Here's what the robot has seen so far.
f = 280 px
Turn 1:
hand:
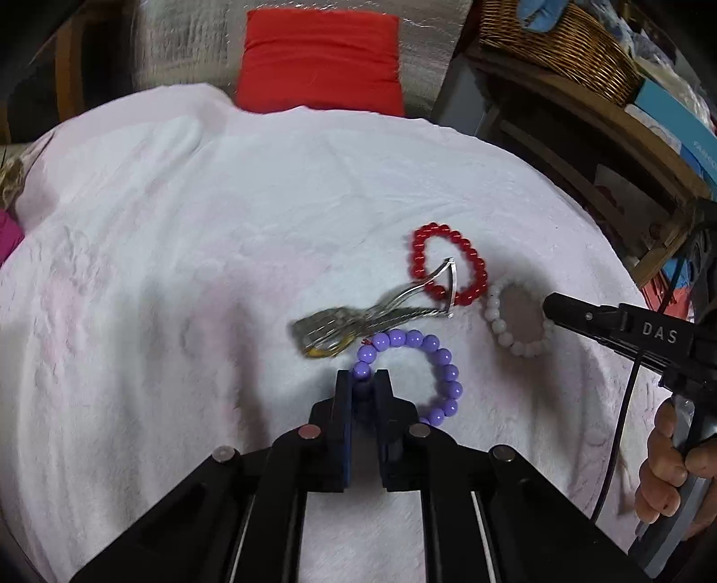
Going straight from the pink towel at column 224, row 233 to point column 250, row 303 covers 66 mm.
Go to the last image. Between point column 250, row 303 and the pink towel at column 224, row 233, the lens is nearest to point column 250, row 303.
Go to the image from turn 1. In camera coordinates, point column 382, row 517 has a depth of 95 mm.
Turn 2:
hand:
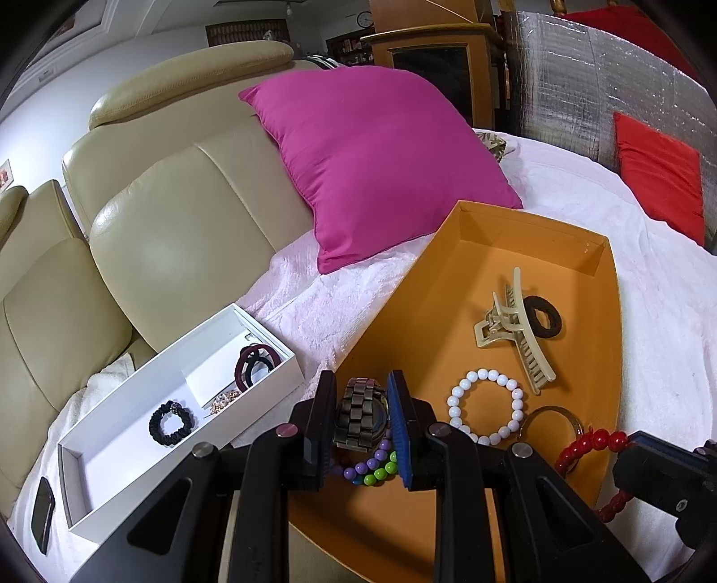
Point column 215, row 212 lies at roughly 337 mm from the camera.
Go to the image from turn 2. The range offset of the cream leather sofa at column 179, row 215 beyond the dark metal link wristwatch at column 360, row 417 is 207 mm.
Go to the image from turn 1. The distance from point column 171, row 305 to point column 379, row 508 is 151 mm.
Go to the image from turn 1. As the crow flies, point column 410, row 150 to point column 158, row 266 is 325 mm.
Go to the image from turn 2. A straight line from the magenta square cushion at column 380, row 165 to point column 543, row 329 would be 267 mm long.
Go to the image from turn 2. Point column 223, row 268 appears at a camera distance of 347 mm.
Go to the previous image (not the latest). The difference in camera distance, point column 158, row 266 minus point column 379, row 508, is 49 mm.
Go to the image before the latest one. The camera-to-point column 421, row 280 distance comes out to 167 mm.
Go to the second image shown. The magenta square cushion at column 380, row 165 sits 315 mm from the camera.
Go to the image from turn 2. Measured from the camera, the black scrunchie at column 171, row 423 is 229 mm away.
